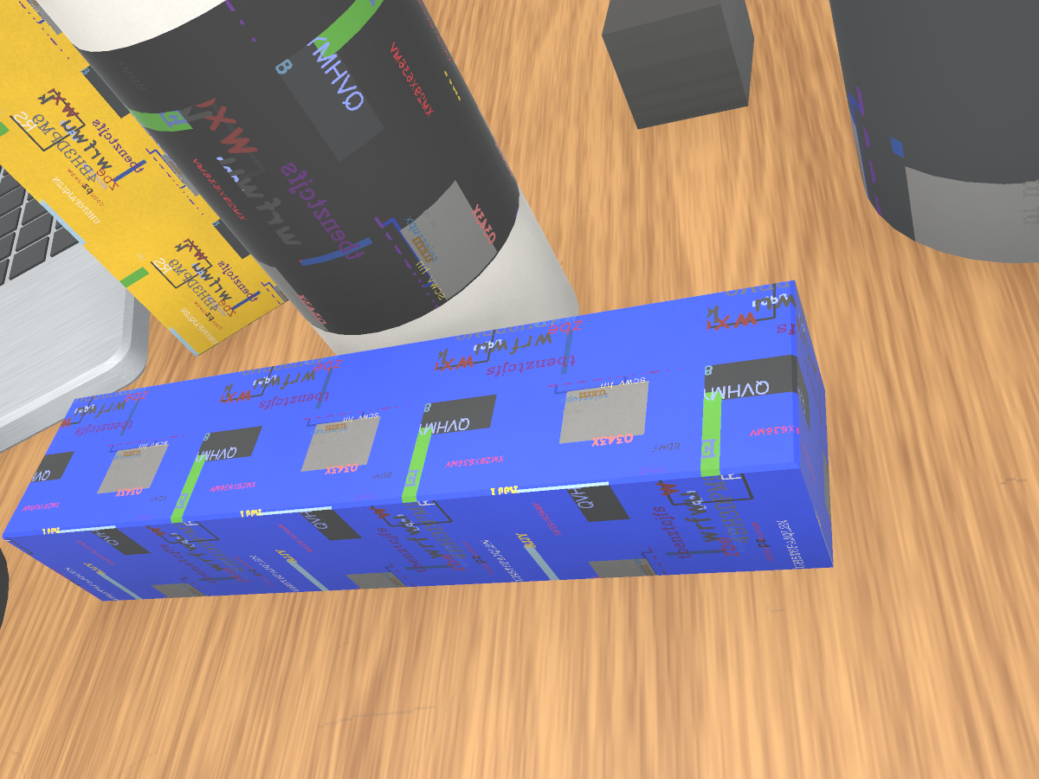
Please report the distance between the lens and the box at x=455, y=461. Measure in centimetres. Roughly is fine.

About 18 centimetres from the camera.

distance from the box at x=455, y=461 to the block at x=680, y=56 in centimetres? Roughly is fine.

Close to 14 centimetres.

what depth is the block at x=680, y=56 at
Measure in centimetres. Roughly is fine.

Looks like 26 centimetres.

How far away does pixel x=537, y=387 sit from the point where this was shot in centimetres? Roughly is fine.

Its depth is about 18 centimetres.

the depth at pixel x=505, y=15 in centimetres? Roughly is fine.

Pixel x=505, y=15 sits about 36 centimetres away.

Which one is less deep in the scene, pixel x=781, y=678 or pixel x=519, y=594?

Pixel x=781, y=678 is closest.

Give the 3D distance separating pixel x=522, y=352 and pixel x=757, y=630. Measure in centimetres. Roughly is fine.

7 centimetres or so.

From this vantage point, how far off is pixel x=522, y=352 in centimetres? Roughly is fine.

Roughly 19 centimetres.

